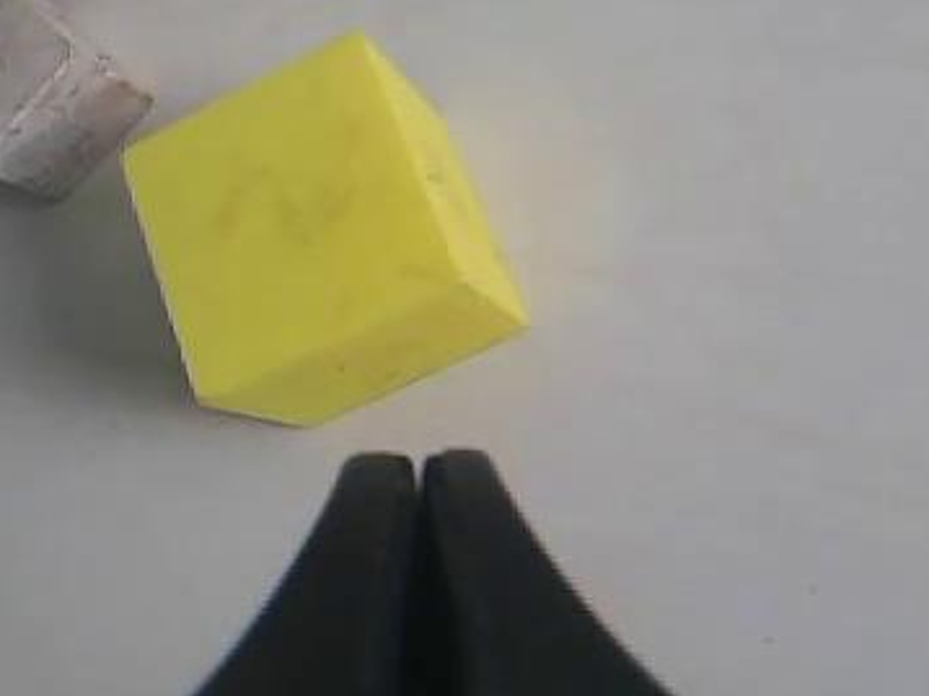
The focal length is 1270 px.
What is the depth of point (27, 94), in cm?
31.2
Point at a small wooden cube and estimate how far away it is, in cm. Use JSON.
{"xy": [29, 102], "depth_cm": 31.1}
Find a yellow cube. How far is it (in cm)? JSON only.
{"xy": [329, 262], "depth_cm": 25.0}
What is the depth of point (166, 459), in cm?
32.0
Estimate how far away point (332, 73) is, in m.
0.261
